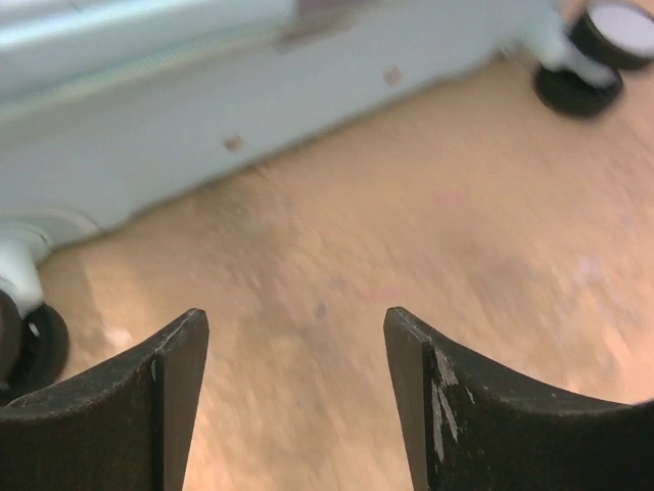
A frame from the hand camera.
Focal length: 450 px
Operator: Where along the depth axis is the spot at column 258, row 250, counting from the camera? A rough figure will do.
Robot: Its depth is about 25 cm.
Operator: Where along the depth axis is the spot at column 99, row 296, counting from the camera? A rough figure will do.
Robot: Its depth is about 23 cm.
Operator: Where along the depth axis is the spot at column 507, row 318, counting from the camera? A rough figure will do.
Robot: Its depth is about 24 cm.
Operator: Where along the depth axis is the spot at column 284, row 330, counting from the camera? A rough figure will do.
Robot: Its depth is about 23 cm.
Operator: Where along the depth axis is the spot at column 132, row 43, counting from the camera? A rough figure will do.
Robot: Its depth is about 15 cm.
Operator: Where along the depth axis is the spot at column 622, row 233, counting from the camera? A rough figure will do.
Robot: Its depth is about 26 cm.
